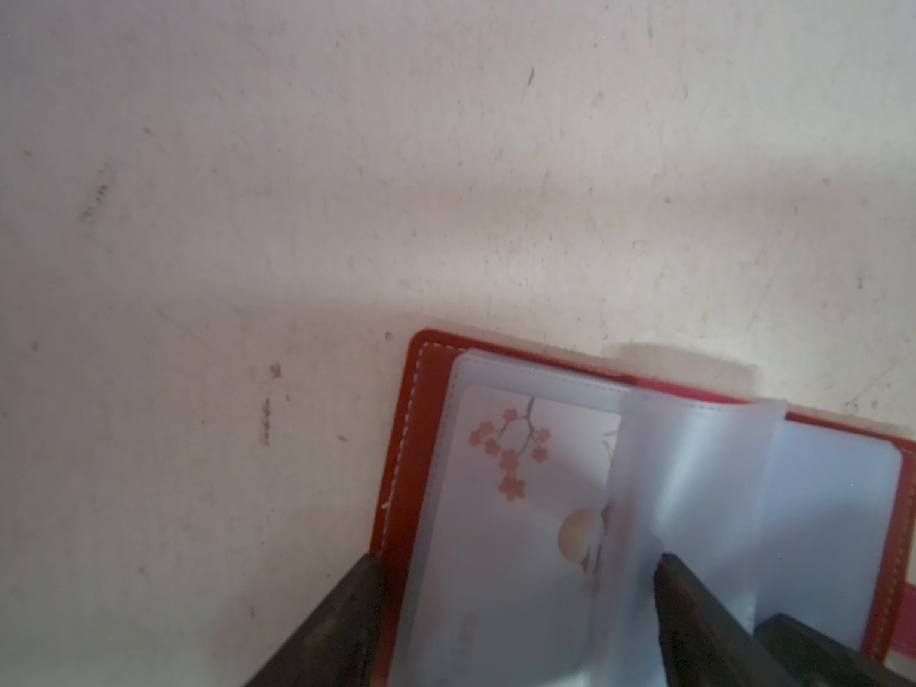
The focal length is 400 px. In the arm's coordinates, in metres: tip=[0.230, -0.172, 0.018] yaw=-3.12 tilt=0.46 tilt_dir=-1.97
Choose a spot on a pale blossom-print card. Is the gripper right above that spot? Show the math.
Pale blossom-print card: at (496, 646)
Where the gripper would land: (513, 581)
Error right in the picture ≈ -0.004 m
Error up in the picture ≈ -0.014 m
Picture right, in the arm's axes = (cos(yaw), sin(yaw)) = (cos(-3.12), sin(-3.12)) = (-1.000, -0.022)
Picture up, in the arm's axes = (-sin(yaw), cos(yaw)) = (0.022, -1.000)
Move = error right × picture right + error up × picture up = -0.004 × (-1.000, -0.022) + (-0.014) × (0.022, -1.000) = (0.004, 0.014) m
Goal = tip + move = (0.230, -0.172) + (0.004, 0.014) = (0.234, -0.158) m
Length of the move = √(0.004² + 0.014²) = 0.015 m
Lined up (within 0.02 m)? 0.015 < 0.02, so yes
